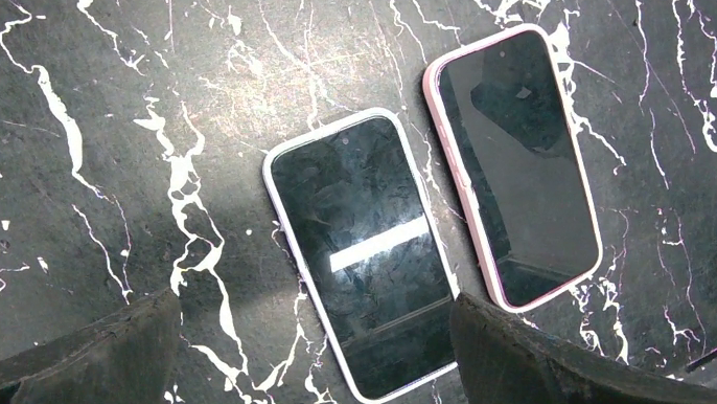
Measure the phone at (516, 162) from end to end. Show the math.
Physical span ≈ 15.1 cm
Edge pixels: (478, 42), (559, 293)
Apparent span = √((559 − 478)² + (293 − 42)²) = 264 px
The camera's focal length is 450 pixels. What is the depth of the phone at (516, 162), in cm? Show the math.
Distance from the camera = focal length × physical span ÷ apparent span = 450 × 15.1 ÷ 264 = 25.7 cm
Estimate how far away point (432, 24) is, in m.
0.239
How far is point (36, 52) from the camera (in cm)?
20.0
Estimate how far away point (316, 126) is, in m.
0.233
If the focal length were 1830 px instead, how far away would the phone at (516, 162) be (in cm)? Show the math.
Distance from the camera = focal length × physical span ÷ apparent span = 1830 × 15.1 ÷ 264 = 104.7 cm
